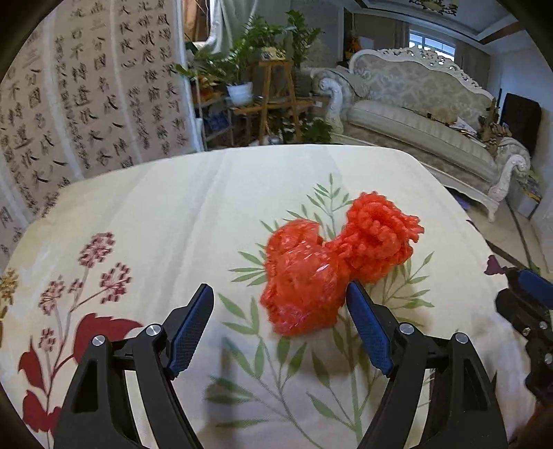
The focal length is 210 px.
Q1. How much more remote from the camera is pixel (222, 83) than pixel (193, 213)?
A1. 86.5 centimetres

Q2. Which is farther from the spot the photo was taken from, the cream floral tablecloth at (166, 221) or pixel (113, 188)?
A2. pixel (113, 188)

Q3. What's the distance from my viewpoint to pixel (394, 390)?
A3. 4.3 centimetres

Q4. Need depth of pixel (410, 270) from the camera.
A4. 15.2 centimetres

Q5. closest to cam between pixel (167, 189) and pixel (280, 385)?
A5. pixel (280, 385)

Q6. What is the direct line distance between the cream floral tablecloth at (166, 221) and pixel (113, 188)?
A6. 17.0 centimetres

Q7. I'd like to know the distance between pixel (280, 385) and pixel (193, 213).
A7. 17.6 centimetres

